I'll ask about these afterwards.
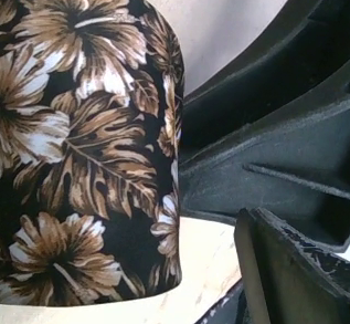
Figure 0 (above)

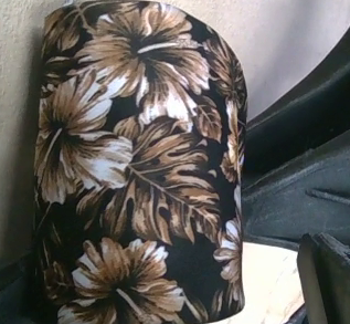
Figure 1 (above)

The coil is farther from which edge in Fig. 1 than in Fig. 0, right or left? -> Left.
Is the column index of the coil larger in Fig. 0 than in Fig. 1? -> No.
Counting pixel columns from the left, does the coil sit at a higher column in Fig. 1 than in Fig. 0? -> Yes.
